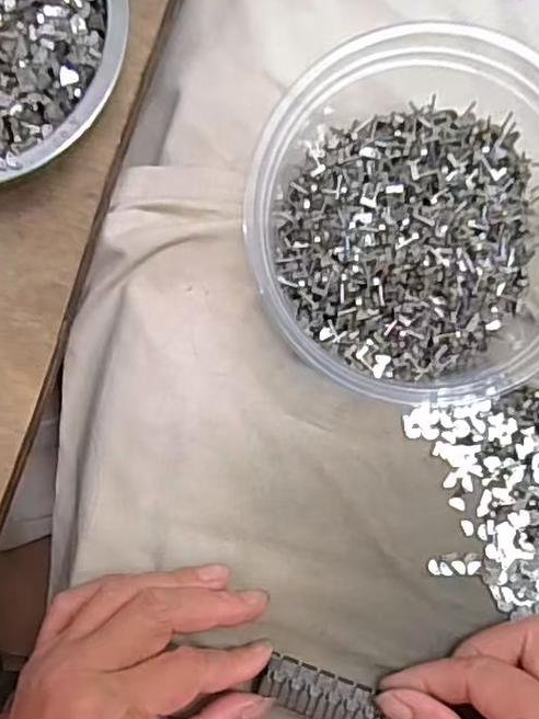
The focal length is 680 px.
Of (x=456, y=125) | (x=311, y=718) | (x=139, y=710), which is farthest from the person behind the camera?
(x=456, y=125)

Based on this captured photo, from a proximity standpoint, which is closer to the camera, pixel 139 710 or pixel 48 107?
pixel 139 710

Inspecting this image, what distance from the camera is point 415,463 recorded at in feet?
0.951

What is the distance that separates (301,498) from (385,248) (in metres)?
0.103

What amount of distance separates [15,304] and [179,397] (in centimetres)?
7.5

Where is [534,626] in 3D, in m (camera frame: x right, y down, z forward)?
(0.100, 0.102, 0.256)

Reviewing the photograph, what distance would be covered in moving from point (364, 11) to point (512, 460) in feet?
0.686

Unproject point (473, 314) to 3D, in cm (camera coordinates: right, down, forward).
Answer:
(8.0, -1.6, 28.6)

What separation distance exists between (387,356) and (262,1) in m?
0.176

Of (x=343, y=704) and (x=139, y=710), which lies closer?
(x=139, y=710)

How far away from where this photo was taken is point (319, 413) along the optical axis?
291 mm

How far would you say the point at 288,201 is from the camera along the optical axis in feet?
0.943

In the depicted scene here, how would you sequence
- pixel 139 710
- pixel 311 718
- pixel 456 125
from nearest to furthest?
pixel 139 710
pixel 311 718
pixel 456 125

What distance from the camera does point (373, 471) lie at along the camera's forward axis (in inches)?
11.31

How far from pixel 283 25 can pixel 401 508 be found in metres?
0.220

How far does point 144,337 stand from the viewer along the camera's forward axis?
0.295m

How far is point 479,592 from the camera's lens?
0.280 m

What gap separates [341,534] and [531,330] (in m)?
0.113

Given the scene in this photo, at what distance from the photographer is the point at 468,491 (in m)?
0.289

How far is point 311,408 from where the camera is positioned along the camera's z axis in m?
0.291

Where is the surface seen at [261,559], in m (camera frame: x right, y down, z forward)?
(-0.003, 0.084, 0.276)

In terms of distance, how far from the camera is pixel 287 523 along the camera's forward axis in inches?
11.02

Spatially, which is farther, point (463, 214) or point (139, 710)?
point (463, 214)
